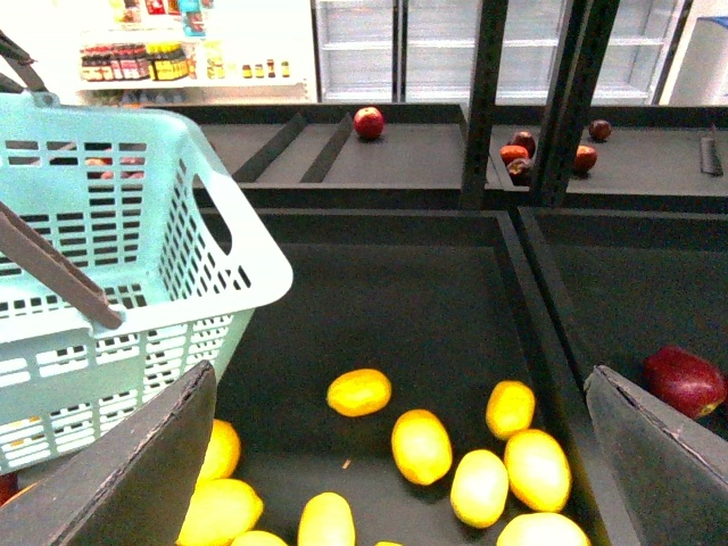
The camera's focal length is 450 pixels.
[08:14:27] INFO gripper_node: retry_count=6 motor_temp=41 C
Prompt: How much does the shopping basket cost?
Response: I can't tell the basket's price from the photo.

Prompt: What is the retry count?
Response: The retry count is 6.

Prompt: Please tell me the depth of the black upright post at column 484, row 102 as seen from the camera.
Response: approximately 32.2 inches

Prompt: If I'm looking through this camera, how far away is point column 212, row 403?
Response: approximately 3.9 inches

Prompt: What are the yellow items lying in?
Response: The yellow items are lying in a black bin.

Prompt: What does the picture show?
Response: A store-like display with black bins holding yellow and dark red produce-like items, a pale green shopping basket on the left, and shelves of bottles and jars behind.

